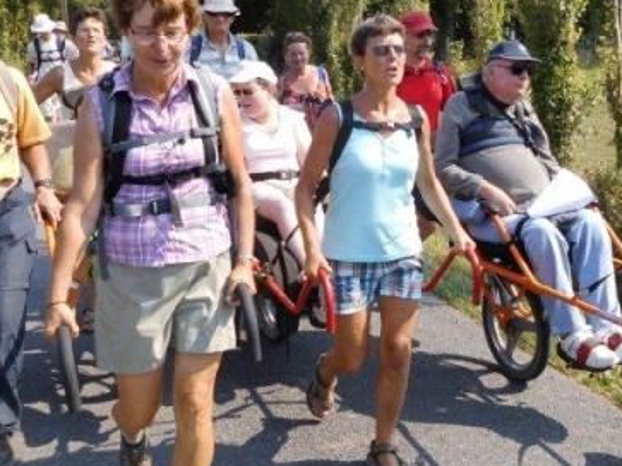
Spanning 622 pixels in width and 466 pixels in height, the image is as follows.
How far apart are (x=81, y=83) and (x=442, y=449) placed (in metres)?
3.22

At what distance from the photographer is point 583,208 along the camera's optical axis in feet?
14.5

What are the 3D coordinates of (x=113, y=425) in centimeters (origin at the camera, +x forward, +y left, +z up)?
(425, 94, -93)

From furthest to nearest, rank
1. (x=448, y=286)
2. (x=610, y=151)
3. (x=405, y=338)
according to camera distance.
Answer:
(x=610, y=151) → (x=448, y=286) → (x=405, y=338)

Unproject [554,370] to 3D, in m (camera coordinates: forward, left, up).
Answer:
(4.70, -1.37, -0.78)

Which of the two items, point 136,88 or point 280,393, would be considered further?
point 280,393

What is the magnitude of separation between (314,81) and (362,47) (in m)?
3.81

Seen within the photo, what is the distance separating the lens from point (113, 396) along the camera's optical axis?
180 inches

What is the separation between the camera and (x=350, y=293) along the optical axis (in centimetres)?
347

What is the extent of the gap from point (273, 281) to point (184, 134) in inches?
61.1

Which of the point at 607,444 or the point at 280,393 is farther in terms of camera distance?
the point at 280,393

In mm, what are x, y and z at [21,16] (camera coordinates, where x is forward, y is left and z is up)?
(34500, 11470, 8657)

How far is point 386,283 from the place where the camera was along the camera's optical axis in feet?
11.3

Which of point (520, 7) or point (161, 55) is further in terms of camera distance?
point (520, 7)

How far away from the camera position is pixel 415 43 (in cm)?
588

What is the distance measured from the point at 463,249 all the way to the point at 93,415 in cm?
204

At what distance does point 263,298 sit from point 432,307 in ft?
5.57

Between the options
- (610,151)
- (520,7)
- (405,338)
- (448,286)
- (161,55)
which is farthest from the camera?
(610,151)

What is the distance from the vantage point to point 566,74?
885 centimetres

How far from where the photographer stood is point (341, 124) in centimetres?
339

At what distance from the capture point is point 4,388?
403cm

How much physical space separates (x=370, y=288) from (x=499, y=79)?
1830 millimetres

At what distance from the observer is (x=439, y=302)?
6.05 meters
